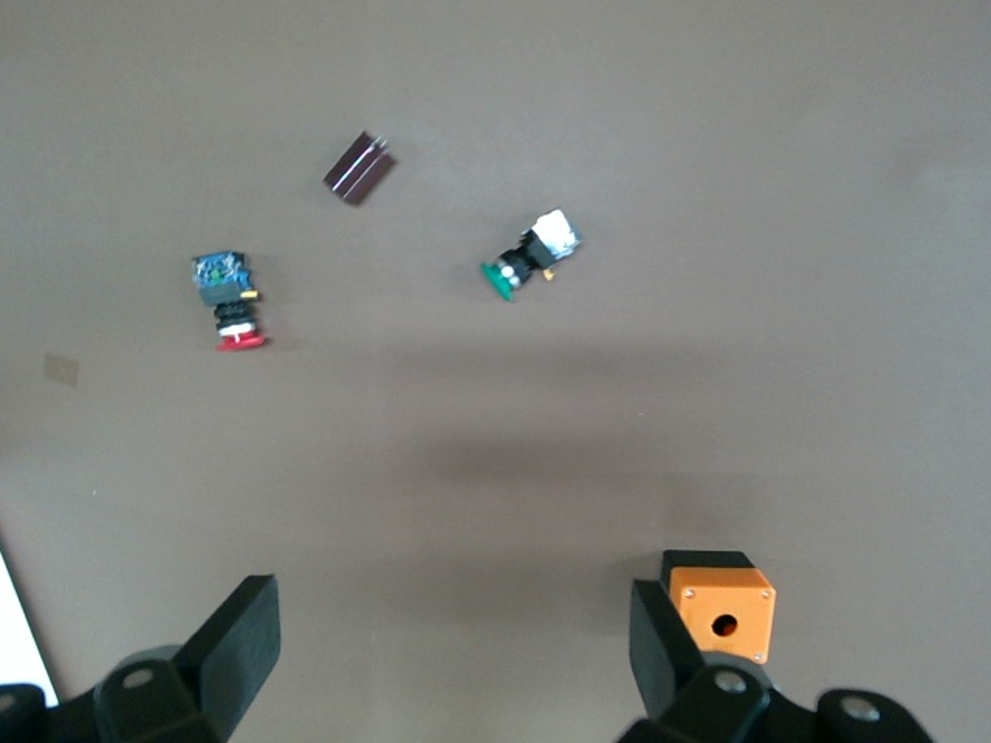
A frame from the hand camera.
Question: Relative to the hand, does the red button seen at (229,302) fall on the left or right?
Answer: left

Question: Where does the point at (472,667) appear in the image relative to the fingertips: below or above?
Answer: below

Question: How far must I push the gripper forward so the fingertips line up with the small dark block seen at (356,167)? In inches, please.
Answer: around 12.8 in

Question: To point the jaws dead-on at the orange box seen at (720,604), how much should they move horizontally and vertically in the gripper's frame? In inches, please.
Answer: 7.8 in to the right / 6.7 in down

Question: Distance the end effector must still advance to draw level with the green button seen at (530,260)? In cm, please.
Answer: around 32.7 cm

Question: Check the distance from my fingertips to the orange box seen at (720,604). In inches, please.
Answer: around 16.1 in

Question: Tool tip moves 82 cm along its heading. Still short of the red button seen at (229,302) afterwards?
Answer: no

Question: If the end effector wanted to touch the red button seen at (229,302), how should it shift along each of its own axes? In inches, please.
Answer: 8.1 in to the left / 3.1 in up / 13.3 in forward

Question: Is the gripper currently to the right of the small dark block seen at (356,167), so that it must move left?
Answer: yes

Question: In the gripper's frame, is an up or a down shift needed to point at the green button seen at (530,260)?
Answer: up

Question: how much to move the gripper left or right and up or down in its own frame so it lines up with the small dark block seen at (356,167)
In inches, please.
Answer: 3.8 in to the left / 7.2 in up

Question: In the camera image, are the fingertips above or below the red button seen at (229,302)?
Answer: below

